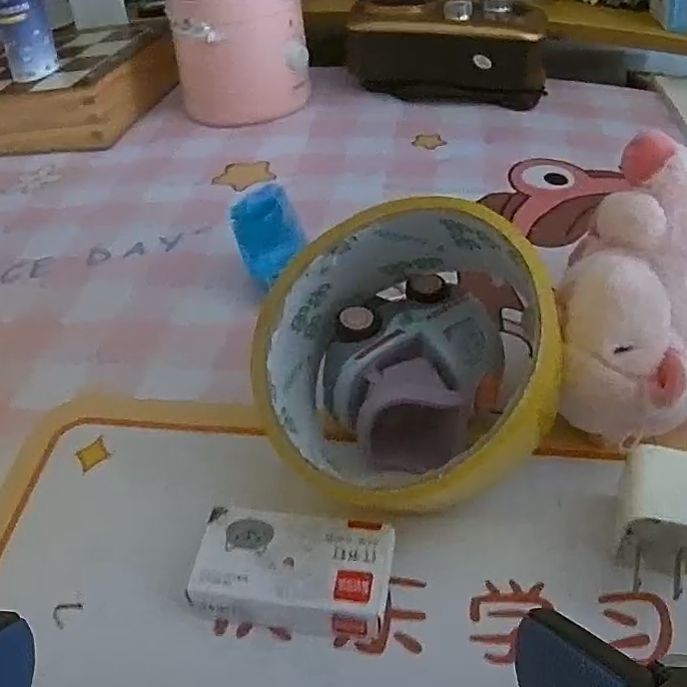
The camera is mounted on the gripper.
<question>Across the image, toward the tape roll, which way does the cardboard box located at (686, 7) need to go? Left or right?</question>
<answer>Left</answer>
<question>Is the tape roll to the right of the white charger plug or to the left of it, in the image?</question>
<answer>Left</answer>
<question>From this view, does the tape roll appear narrower than 5 centimeters? Yes or no?</question>
<answer>No</answer>
<question>Destination is the white charger plug. Moving the cardboard box located at (686, 7) there: closer to the camera or farther from the camera?</question>
<answer>Closer</answer>
<question>Depth relative to the camera, the tape roll vs the cardboard box located at (686, 7): closer or farther?</question>
<answer>Closer</answer>
<question>vertically in the picture, does the white charger plug go down or up to reach the tape roll?</question>
<answer>Up</answer>
<question>Direction in the image for moving the tape roll to the cardboard box located at (686, 7)? Answer up or down.</question>
<answer>Up</answer>
